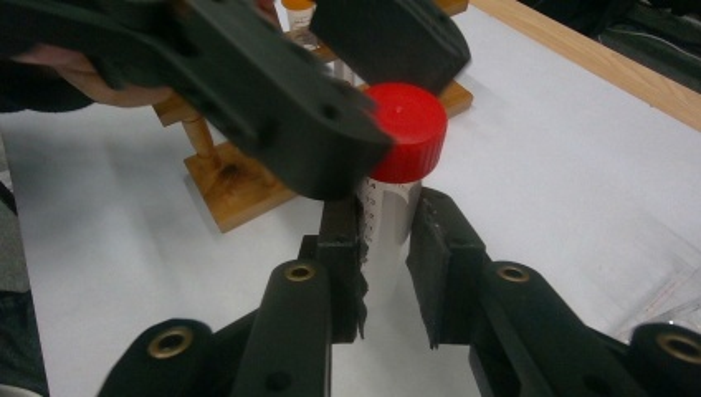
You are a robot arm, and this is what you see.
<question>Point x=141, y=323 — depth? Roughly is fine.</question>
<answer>The depth is 0.21 meters.</answer>
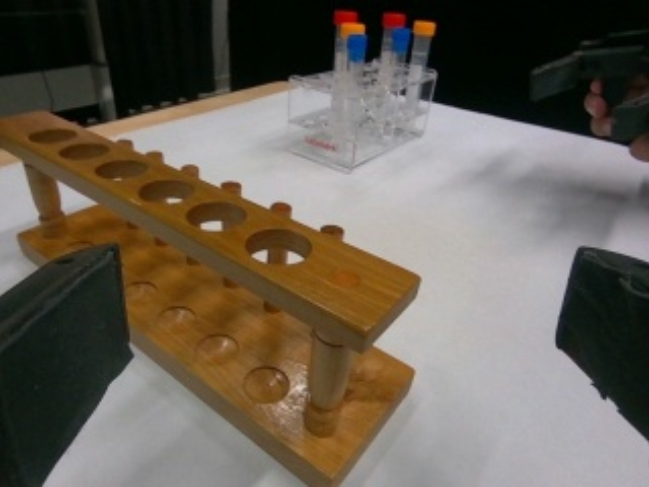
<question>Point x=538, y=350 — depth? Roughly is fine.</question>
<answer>The depth is 0.24 meters.</answer>
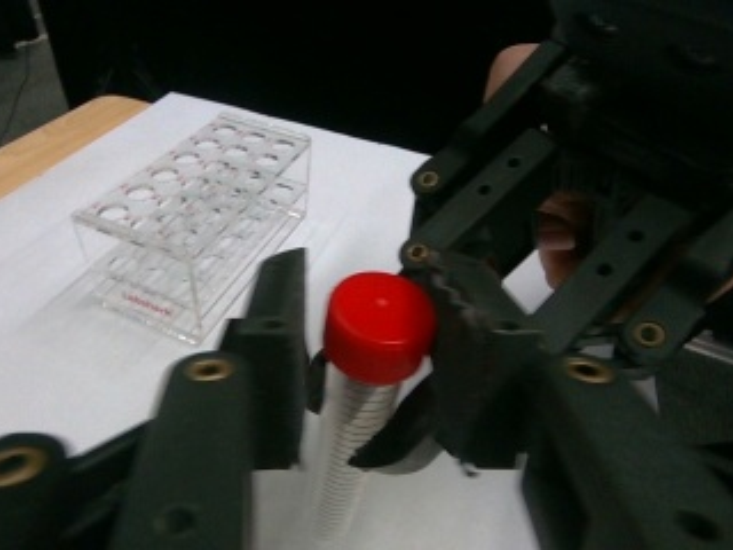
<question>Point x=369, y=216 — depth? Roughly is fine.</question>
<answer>The depth is 0.42 meters.</answer>
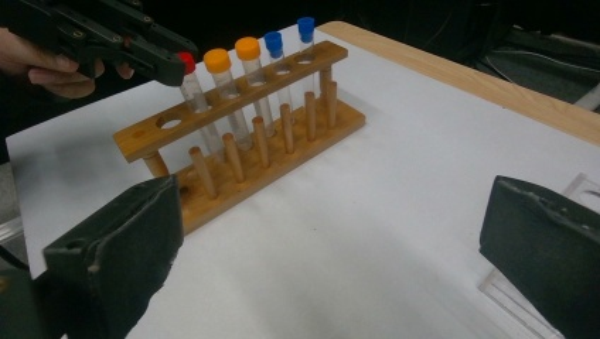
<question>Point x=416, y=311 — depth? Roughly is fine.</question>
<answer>The depth is 0.22 meters.</answer>
